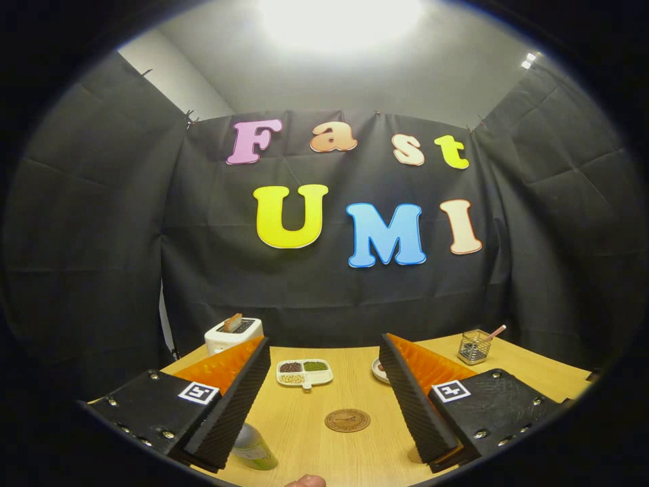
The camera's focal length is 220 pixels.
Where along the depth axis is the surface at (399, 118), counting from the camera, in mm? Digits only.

1010

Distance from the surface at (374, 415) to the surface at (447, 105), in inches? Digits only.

91.3

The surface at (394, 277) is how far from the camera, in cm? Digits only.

84.9

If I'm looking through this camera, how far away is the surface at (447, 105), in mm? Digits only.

1348

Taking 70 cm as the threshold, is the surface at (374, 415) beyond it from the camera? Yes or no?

no

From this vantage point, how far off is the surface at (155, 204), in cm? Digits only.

76.8

